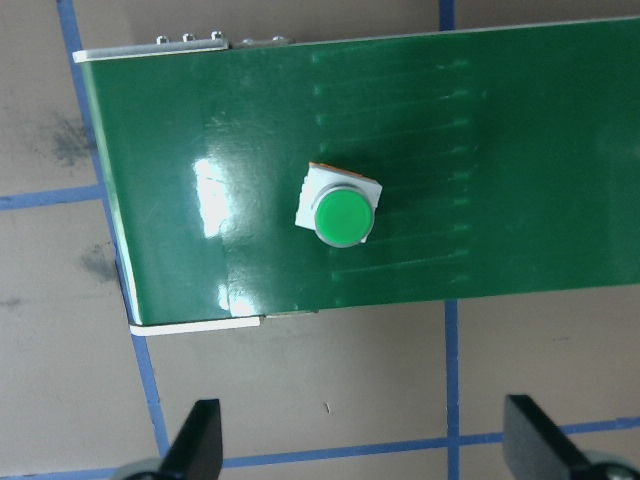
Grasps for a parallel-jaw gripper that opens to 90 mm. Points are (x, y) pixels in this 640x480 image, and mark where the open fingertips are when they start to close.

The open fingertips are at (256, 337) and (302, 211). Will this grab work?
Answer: No

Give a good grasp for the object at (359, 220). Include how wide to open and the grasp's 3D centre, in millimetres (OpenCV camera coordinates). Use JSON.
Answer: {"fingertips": [[282, 184], [389, 219]], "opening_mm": 63, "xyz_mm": [6, -19, 257]}

